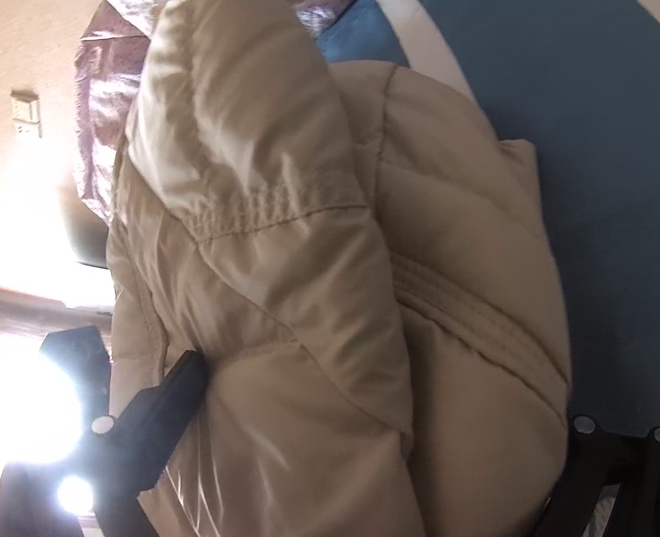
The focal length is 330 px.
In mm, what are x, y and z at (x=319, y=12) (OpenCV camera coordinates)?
(-13, -237, 239)

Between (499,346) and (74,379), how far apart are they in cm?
32.6

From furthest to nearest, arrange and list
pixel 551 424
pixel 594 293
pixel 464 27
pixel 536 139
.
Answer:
pixel 464 27 → pixel 536 139 → pixel 594 293 → pixel 551 424

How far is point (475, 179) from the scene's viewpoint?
8.7cm

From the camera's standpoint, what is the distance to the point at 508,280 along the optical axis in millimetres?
74

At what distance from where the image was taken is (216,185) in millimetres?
87

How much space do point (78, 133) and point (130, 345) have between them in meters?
0.580

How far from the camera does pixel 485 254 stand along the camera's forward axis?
0.253 ft

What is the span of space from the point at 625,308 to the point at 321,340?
97 mm

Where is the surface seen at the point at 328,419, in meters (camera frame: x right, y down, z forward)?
(-0.001, 0.035, 0.071)

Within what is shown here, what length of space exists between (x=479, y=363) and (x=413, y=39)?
7.69 inches

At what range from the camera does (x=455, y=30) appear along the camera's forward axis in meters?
0.142

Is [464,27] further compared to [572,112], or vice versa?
[464,27]

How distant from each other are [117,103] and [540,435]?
1.886 feet

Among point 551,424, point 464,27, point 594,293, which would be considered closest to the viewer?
point 551,424

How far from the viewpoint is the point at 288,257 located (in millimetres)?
77

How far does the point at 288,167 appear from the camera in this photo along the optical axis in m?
0.077

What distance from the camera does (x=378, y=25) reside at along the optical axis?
7.82 inches

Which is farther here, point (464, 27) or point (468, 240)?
point (464, 27)

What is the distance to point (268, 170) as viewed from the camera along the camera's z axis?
78 mm

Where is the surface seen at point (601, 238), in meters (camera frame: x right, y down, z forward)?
(0.092, -0.010, 0.084)
